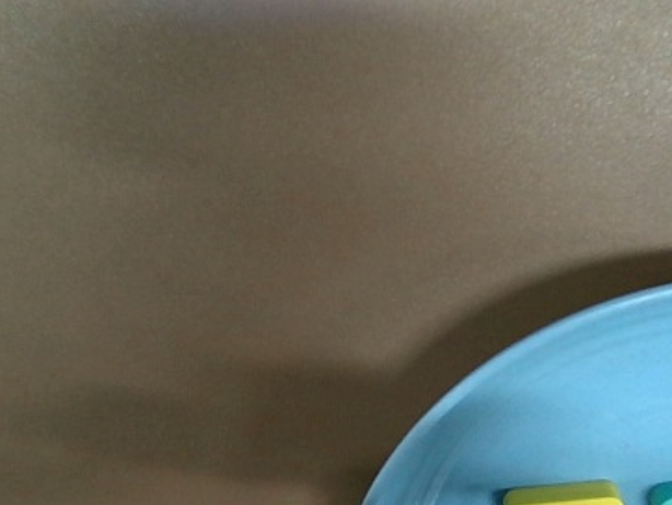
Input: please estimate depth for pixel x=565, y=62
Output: about 16.8 cm
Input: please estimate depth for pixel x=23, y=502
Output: about 21.5 cm
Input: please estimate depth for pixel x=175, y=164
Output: about 18.5 cm
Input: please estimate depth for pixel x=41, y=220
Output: about 19.3 cm
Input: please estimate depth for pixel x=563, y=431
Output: about 18.4 cm
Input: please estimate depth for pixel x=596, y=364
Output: about 17.6 cm
